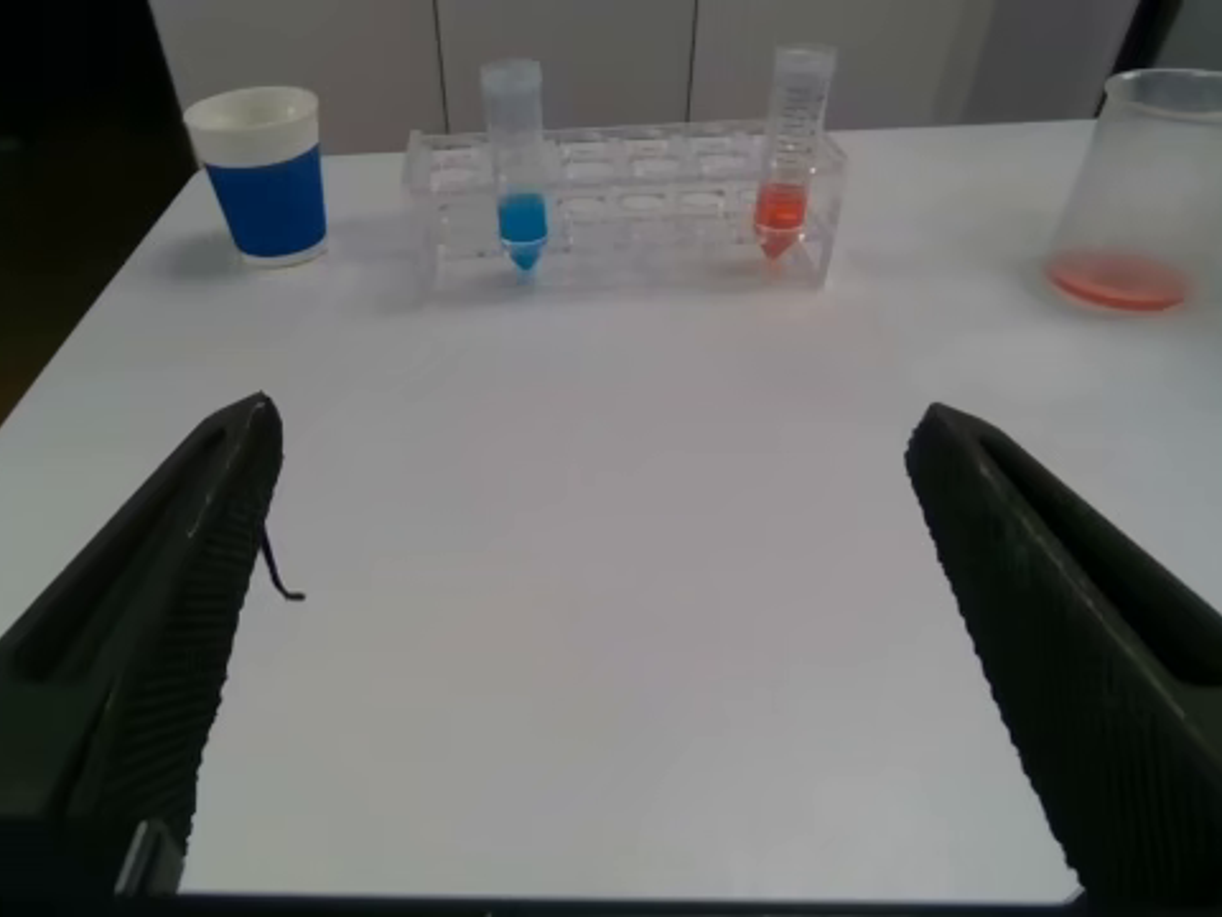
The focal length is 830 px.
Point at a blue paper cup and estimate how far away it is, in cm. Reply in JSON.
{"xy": [253, 126], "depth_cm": 45.5}
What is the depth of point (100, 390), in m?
0.43
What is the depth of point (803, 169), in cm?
44.3
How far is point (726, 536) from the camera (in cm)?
33.3
